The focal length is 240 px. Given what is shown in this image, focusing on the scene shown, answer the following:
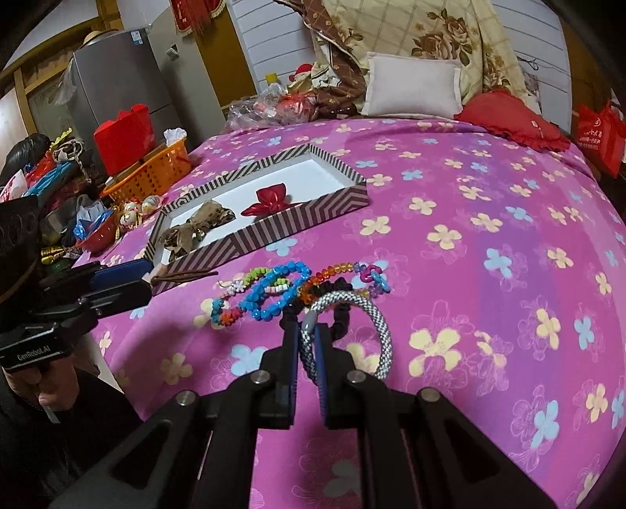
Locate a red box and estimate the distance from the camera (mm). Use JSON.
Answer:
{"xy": [125, 137], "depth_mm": 474}

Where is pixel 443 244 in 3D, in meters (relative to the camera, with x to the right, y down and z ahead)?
(0.155, -0.026, 0.228)

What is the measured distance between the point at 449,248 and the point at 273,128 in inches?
32.77

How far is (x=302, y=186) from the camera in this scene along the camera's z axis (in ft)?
1.262

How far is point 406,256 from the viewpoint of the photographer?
0.757ft

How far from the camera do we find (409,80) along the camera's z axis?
667 millimetres

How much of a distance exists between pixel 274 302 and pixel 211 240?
0.569ft

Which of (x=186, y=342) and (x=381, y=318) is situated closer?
(x=381, y=318)

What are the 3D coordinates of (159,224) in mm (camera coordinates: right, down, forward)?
(-268, -81, 388)

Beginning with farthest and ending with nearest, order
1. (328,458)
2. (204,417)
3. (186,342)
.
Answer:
(186,342) > (328,458) > (204,417)

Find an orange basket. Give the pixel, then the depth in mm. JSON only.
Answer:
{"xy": [157, 172], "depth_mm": 594}

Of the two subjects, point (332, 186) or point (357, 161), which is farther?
point (357, 161)

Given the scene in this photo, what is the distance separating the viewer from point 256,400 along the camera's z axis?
7.1cm

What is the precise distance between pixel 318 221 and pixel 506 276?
0.765 ft

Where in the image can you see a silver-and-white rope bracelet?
(372, 313)

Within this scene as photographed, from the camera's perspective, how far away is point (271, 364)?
88 mm

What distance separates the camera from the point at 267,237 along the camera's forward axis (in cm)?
29.0

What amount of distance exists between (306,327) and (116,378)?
26.8 cm

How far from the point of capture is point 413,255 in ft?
0.754

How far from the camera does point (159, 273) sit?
0.472 feet

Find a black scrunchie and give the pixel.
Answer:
(339, 309)
